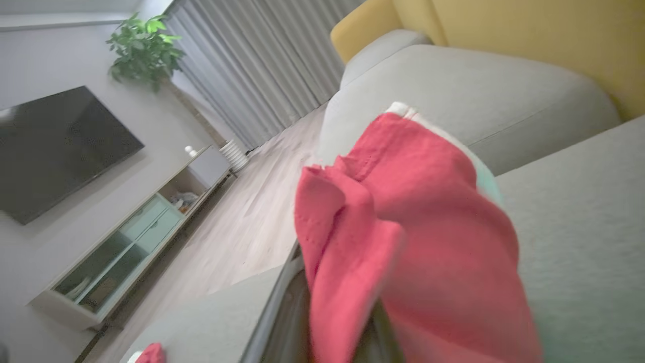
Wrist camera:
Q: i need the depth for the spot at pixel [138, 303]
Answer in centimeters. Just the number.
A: 177.8
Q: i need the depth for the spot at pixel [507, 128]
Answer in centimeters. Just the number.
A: 38.0
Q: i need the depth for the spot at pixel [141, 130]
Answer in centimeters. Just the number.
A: 256.3
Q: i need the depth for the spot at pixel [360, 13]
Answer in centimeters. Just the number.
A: 213.5
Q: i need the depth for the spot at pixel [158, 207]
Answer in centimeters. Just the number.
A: 207.5
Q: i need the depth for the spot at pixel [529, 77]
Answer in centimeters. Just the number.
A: 41.0
